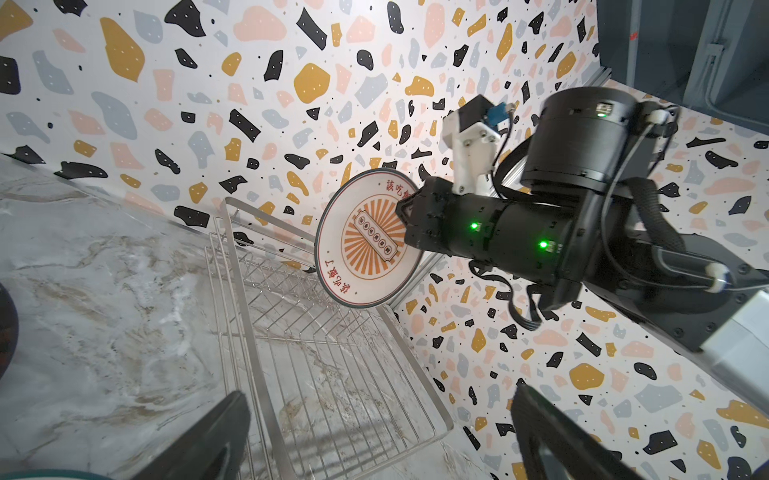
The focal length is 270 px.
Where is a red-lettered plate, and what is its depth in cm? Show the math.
Pixel: (367, 262)
Opposite edges: (361, 173), (373, 305)
Size in pixels = sqrt((373 - 361)^2 + (305 - 173)^2) = 133 px
True size ≈ 16.3 cm
Depth = focal length * true size / size in pixels = 270 * 16.3 / 133 = 33.1 cm
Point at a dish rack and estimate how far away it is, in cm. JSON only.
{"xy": [345, 404], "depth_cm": 43.9}
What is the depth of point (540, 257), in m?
0.182
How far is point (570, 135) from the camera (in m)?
0.169
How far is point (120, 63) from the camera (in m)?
0.350
